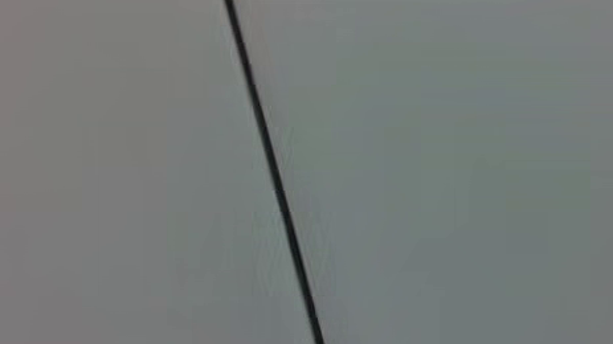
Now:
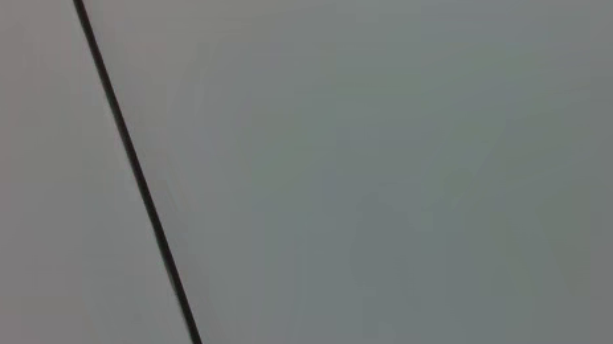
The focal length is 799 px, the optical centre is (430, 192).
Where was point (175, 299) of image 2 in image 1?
[301, 305]
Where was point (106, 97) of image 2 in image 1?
[243, 87]
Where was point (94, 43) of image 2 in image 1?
[234, 29]
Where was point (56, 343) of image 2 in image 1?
[180, 340]
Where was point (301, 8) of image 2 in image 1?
[450, 1]
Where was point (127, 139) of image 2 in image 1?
[262, 133]
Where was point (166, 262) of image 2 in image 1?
[293, 265]
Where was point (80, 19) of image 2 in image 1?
[221, 3]
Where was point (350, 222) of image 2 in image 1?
[488, 239]
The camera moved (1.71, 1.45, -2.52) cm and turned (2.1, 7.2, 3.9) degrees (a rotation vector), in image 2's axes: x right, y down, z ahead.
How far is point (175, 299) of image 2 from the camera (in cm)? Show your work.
Match in image 1: (301, 305)
Lens distortion: small
With the camera's turn undone = (301, 305) rotated by (-2.1, -7.2, -3.9) degrees = (204, 351)
Shift in y = 351 − 299 = 52 px
Pixels from centre = 351 − 192 = 159 px
Depth = (focal length × move down − pixels from centre × move ahead) ÷ shift = (799 × 1.45 − 159 × (-2.52)) ÷ 52 = (1158.55 − (-400.68)) ÷ 52 = 1559.23 ÷ 52 = 30.0 cm
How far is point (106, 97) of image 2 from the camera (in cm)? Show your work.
Match in image 1: (243, 87)
Lens distortion: small
With the camera's turn undone = (243, 87) rotated by (-2.1, -7.2, -3.9) degrees = (128, 130)
Shift in y = 130 − 97 = 33 px
Pixels from centre = 130 − 192 = -62 px
Depth = (focal length × move down − pixels from centre × move ahead) ÷ shift = (799 × 1.45 − (-62) × (-2.52)) ÷ 33 = (1158.55 − 156.24) ÷ 33 = 1002.31 ÷ 33 = 30.4 cm
